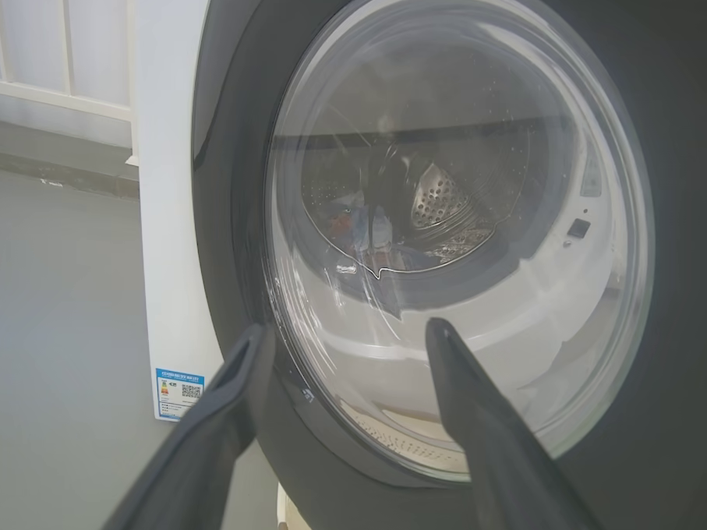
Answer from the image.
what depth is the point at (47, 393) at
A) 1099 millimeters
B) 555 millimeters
B)
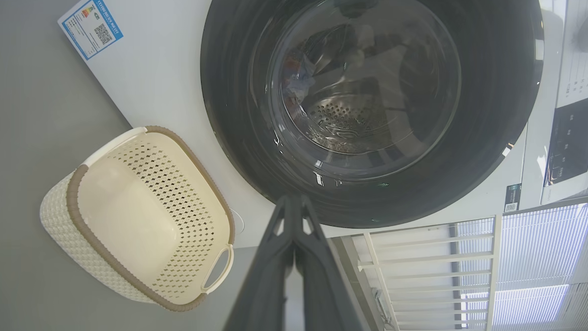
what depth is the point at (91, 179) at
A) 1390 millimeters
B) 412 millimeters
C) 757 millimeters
B)
